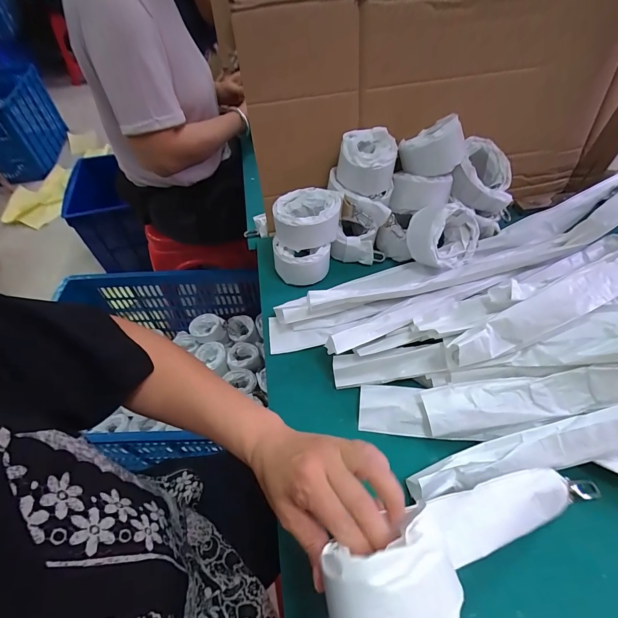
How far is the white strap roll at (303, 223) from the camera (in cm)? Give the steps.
Opposite edges: (272, 216), (340, 216)
Actual span ~ 10.0 cm
Span in the image = 340 - 272 = 68 px
Focal length ~ 340 px
Distance = focal length * actual span / span in the image = 340 * 10.0 / 68 = 50.0 cm
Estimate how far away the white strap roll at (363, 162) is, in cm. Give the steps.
Opposite edges: (372, 127), (372, 197)
Actual span ~ 10.0 cm
Span in the image = 197 - 127 = 70 px
Distance = focal length * actual span / span in the image = 340 * 10.0 / 70 = 48.6 cm
